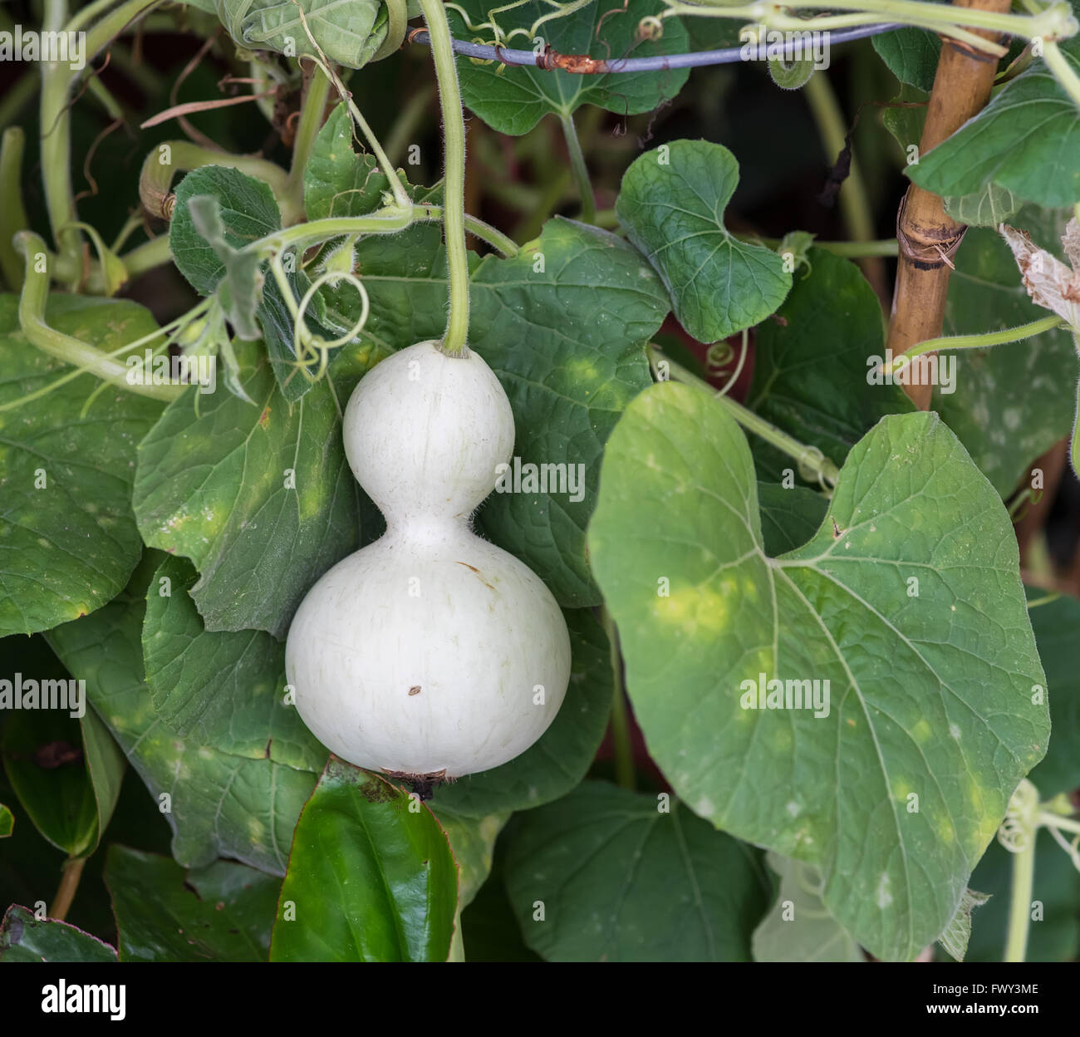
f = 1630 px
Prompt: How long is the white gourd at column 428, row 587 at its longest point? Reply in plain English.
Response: 14.1 cm, roughly.

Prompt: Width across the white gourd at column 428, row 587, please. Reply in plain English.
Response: Approximately 7.8 cm.

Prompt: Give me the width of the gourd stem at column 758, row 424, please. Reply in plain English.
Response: Somewhere near 0.6 cm.

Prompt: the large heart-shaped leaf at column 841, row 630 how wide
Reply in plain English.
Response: About 13.4 cm.

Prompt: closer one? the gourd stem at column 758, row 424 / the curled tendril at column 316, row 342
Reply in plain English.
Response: the curled tendril

